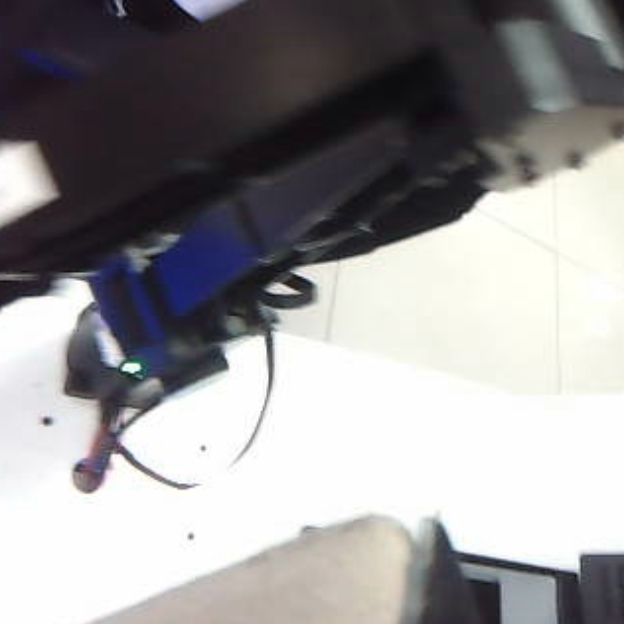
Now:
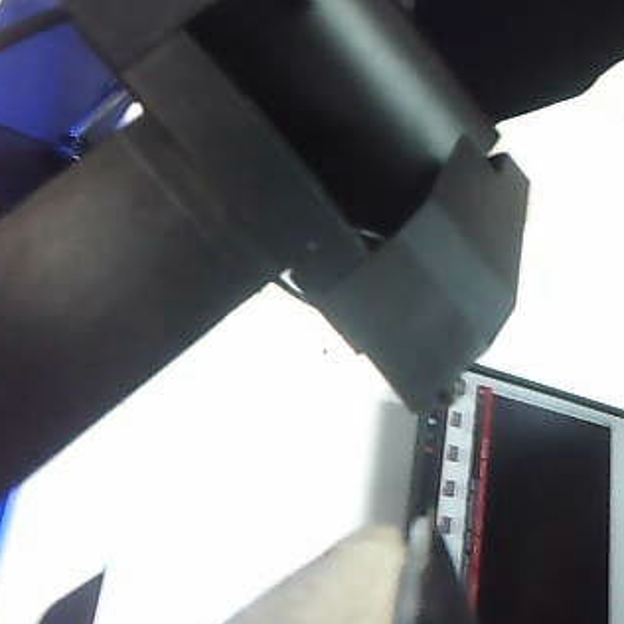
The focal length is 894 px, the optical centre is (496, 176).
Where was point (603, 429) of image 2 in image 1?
[492, 586]
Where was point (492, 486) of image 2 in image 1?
out of view
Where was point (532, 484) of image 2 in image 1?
out of view
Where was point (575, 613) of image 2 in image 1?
out of view
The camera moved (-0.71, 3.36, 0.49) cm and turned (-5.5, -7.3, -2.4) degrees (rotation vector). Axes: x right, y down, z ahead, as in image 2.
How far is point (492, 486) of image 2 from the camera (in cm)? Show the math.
Same point in image 1: out of view, so can't triangulate
Estimated depth ≈ 44.5 cm
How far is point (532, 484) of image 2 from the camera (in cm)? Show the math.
Same point in image 1: out of view, so can't triangulate
Estimated depth ≈ 46.1 cm
